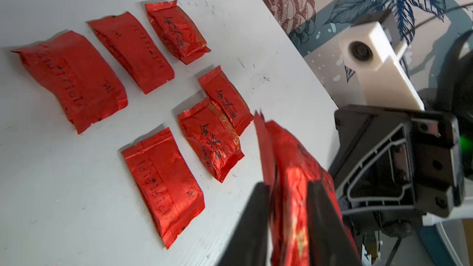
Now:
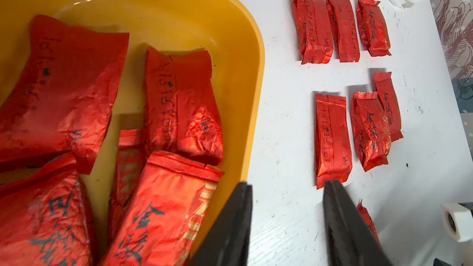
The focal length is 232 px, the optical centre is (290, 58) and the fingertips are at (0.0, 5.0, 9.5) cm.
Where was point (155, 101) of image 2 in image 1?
out of view
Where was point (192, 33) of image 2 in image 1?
out of view
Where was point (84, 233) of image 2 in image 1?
out of view
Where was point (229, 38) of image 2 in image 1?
out of view
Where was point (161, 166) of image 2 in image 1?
out of view
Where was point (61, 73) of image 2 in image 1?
out of view
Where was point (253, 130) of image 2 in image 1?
out of view
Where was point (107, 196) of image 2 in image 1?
out of view
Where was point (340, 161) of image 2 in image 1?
[184, 198]
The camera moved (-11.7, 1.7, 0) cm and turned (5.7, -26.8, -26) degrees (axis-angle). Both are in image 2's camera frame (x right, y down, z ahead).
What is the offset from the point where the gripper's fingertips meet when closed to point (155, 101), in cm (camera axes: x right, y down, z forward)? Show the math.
In image 1: out of view, so can't triangulate
Estimated depth ~ 17.2 cm
Right of the camera ~ -10.0 cm
Down from the camera ~ 3.0 cm
Offset = (right, down, depth) - fingertips = (-10.0, 3.0, 17.2) - (0.0, 5.0, 9.5) = (-10.0, -2.0, 7.7) cm
Would closing now pinch that exact spot? no
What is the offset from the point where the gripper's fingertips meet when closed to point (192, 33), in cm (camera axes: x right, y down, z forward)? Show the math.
In image 1: out of view, so can't triangulate
Estimated depth ~ 23.0 cm
Right of the camera ~ -9.7 cm
Down from the camera ~ -2.3 cm
Offset = (right, down, depth) - fingertips = (-9.7, -2.3, 23.0) - (0.0, 5.0, 9.5) = (-9.7, -7.3, 13.5) cm
Would closing now pinch that exact spot? no
